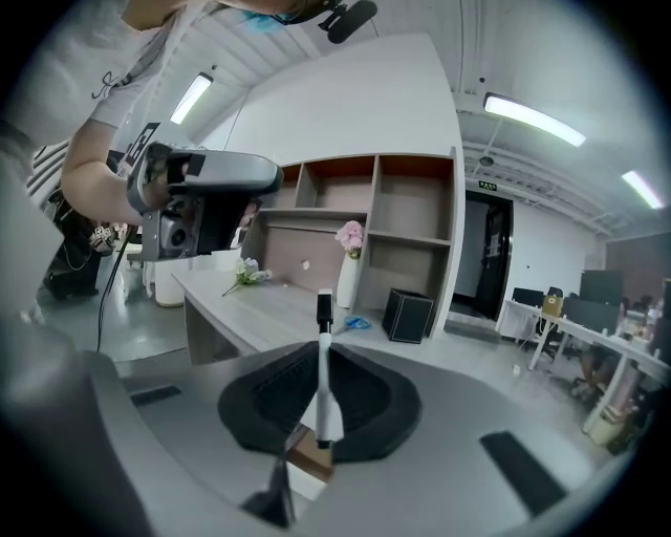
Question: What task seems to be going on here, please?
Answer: Someone seems to be using hand-held grippers to handle a marker-like object near a desk.

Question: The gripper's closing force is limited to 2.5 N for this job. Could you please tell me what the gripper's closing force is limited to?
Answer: 2.5 N

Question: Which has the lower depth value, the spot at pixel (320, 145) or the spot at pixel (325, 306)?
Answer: spot at pixel (325, 306)

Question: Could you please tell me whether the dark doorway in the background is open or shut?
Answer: It is open

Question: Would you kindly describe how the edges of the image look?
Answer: Dark and blurry, with fisheye distortion

